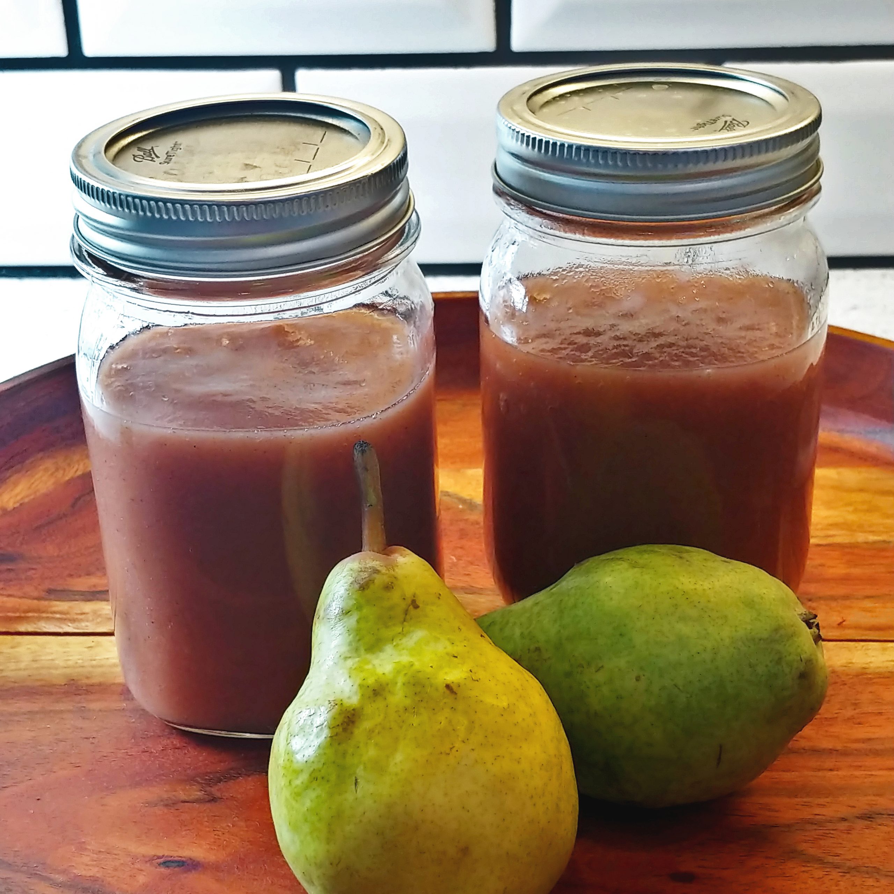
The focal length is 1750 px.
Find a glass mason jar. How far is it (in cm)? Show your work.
Pixel: (247, 385)
Endpoints: (224, 733), (265, 98)
Apparent size = sqrt((265 - 224)**2 + (733 - 98)**2) = 636 px
Real size ~ 14.1 cm
Depth = focal length * real size / apparent size = 1750 * 14.1 / 636 = 38.8 cm
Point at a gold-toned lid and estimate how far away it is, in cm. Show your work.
Pixel: (658, 141)
Endpoints: (500, 144), (816, 139)
Apparent size = sqrt((816 - 500)**2 + (144 - 139)**2) = 316 px
Real size ~ 7.1 cm
Depth = focal length * real size / apparent size = 1750 * 7.1 / 316 = 39.3 cm
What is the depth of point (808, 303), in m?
0.423
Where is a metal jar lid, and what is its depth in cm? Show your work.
Pixel: (240, 184)
Endpoints: (76, 198), (406, 171)
Apparent size = sqrt((406 - 76)**2 + (198 - 171)**2) = 331 px
Real size ~ 7.1 cm
Depth = focal length * real size / apparent size = 1750 * 7.1 / 331 = 37.5 cm
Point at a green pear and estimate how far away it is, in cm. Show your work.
Pixel: (669, 669)
Endpoints: (482, 627), (820, 702)
Apparent size = sqrt((820 - 482)**2 + (702 - 627)**2) = 346 px
Real size ~ 7.3 cm
Depth = focal length * real size / apparent size = 1750 * 7.3 / 346 = 36.9 cm
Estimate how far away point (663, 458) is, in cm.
41.2
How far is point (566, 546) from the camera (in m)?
0.431
